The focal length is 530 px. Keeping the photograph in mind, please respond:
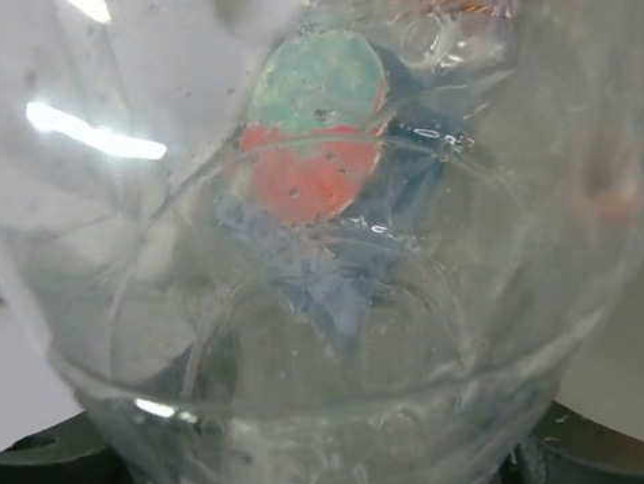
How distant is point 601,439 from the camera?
7.1 cm

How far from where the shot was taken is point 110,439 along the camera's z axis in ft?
0.240

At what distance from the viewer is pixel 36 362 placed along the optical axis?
665 millimetres

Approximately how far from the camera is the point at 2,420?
0.581m
